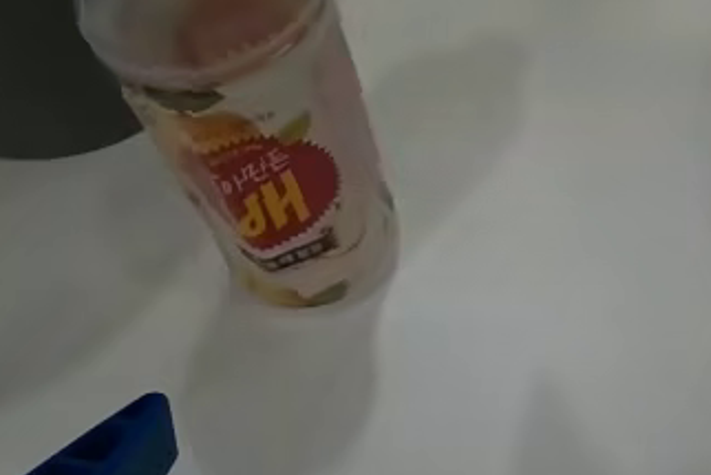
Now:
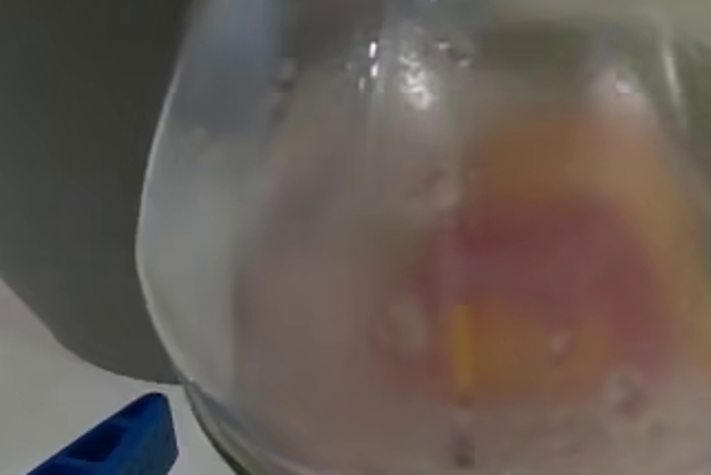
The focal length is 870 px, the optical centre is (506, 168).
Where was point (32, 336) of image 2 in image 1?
out of view
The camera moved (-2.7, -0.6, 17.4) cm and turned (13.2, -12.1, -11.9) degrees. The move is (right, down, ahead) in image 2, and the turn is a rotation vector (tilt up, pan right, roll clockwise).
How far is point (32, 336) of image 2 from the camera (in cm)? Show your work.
Match in image 1: out of view, so can't triangulate
Depth by eye ≈ 25.6 cm
